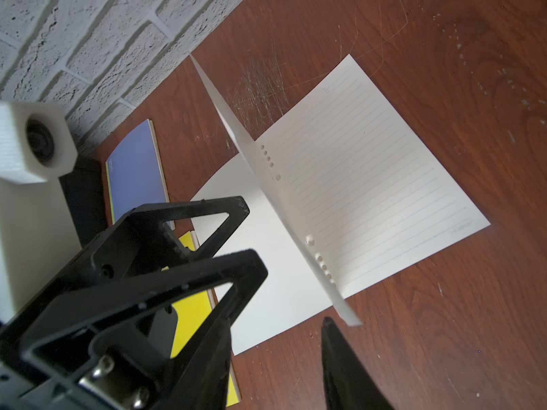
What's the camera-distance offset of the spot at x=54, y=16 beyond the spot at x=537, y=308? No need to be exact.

Approximately 176 mm.

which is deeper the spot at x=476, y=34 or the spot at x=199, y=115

The spot at x=199, y=115.

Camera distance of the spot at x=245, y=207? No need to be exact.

Approximately 164 mm.

